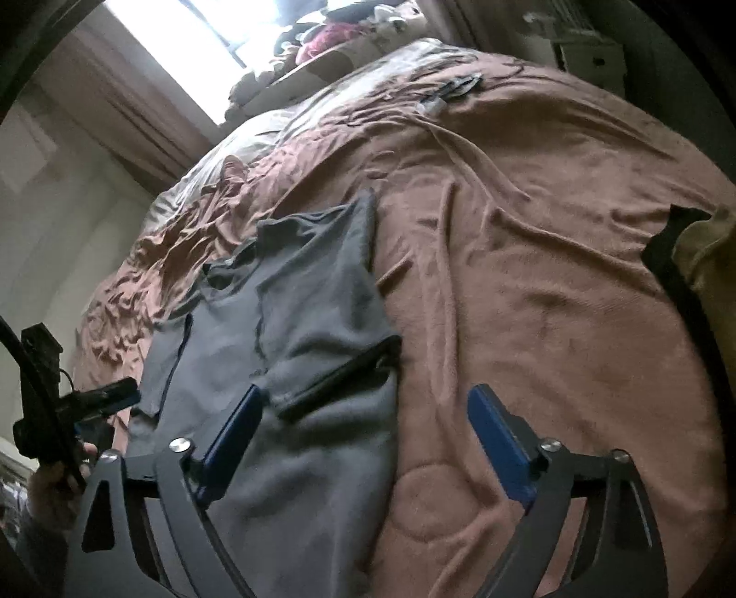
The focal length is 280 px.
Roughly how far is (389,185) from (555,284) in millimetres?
254

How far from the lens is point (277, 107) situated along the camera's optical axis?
1175mm

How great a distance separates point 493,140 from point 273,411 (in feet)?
1.298

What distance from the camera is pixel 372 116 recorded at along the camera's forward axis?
1.533 feet

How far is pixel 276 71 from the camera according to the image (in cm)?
104.5

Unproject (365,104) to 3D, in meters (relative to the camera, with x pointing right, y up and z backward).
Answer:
(-0.007, 0.497, -0.565)

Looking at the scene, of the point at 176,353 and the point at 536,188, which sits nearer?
the point at 536,188

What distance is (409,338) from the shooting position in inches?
8.82

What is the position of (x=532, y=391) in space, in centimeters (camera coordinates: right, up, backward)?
(10.5, -5.1, -15.9)

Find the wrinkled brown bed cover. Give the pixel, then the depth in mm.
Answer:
(529, 299), 193 mm

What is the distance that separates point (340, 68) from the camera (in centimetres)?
103.8

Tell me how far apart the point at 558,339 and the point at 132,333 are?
98.6 cm

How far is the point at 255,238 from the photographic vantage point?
46.4 centimetres

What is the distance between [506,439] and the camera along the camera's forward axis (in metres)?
0.077

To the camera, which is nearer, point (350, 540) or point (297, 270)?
point (350, 540)

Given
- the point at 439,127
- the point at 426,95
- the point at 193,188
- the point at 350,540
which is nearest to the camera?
the point at 350,540

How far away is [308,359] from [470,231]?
0.624 feet

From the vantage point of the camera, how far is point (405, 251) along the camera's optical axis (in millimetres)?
284
